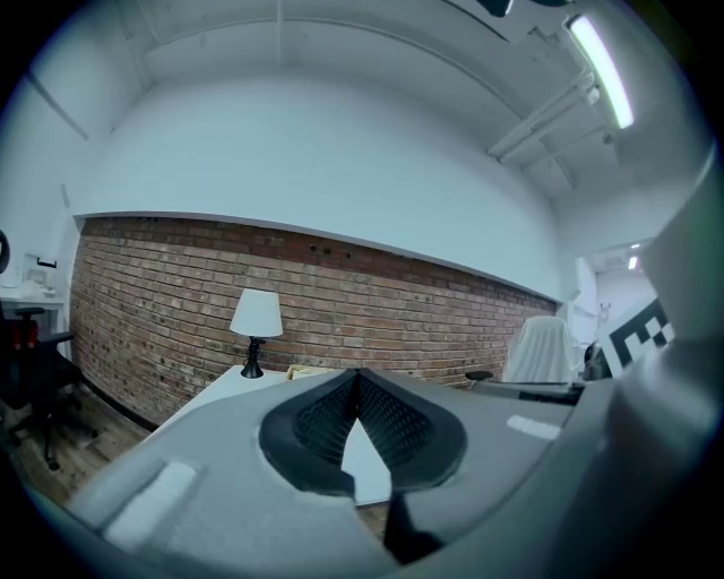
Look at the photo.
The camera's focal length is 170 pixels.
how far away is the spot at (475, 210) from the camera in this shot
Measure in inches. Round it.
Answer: approx. 42 inches
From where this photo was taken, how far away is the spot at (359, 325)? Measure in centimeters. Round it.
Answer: approx. 91 centimeters
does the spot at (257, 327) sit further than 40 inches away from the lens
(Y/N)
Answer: N
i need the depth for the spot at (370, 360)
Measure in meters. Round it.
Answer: approx. 0.91 meters
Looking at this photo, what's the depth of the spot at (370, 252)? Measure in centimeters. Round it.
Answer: approx. 96 centimeters
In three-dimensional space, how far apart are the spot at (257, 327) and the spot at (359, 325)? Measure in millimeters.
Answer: approx. 509 millimeters
